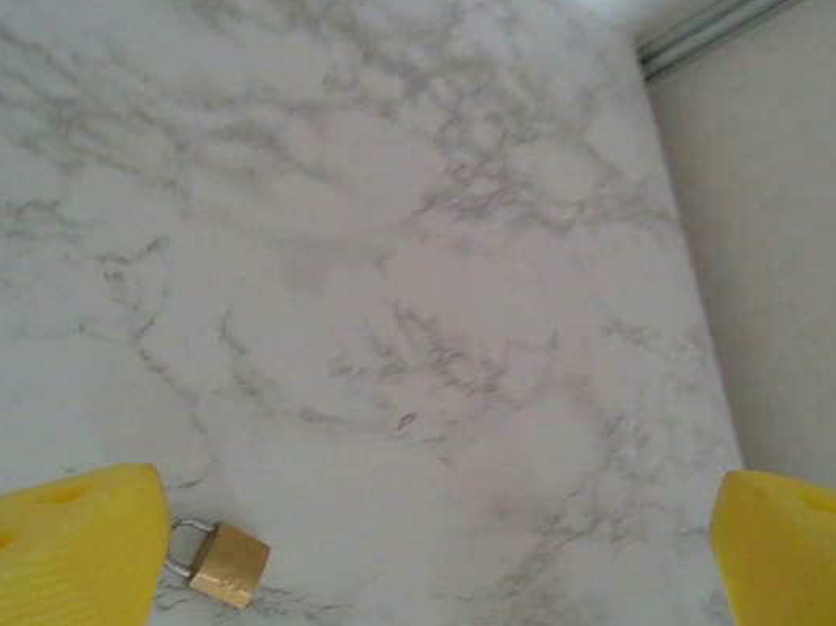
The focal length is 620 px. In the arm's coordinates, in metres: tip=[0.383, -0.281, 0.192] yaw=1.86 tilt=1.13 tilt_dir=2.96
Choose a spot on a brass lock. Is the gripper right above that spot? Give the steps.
Brass lock: pixel (227, 561)
Spot straight below the gripper: (88, 541)
Error right in the picture ≈ 0.046 m
Error up in the picture ≈ -0.005 m
Picture right, in the arm's axes = (cos(yaw), sin(yaw)) = (cos(1.86), sin(1.86)) = (-0.285, 0.958)
Picture up, in the arm's axes = (-sin(yaw), cos(yaw)) = (-0.958, -0.285)
Move = error right * picture right + error up * picture up = 0.046 * (-0.285, 0.958) + (-0.005) * (-0.958, -0.285) = (-0.008, 0.045) m
New position = tip + move = (0.383, -0.281) + (-0.008, 0.045) = (0.375, -0.236) m
Length of the move = sqrt((-0.008)^2 + 0.045^2) = 0.046 m
Lined up (within 0.02 m)? 0.046 >= 0.02, so no
